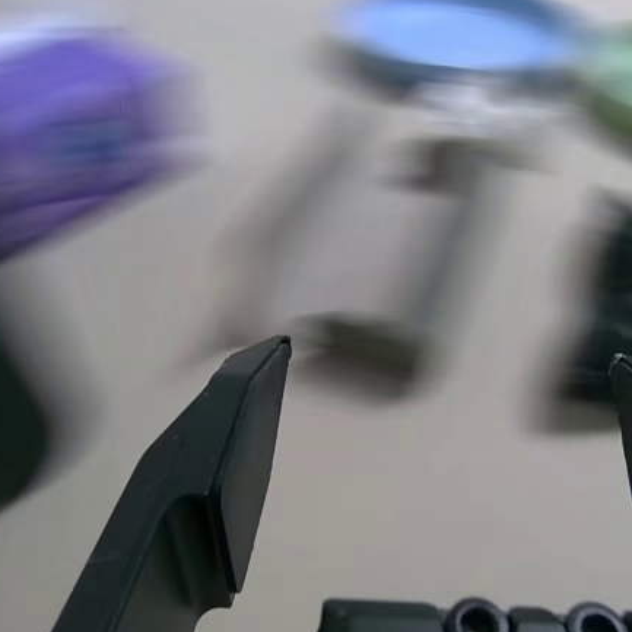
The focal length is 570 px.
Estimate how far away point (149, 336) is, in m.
0.269
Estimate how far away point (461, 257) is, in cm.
31.2
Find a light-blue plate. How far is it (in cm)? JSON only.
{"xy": [424, 34], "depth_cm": 49.4}
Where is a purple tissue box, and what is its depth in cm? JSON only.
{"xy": [64, 123], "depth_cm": 28.0}
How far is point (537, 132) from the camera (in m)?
0.402
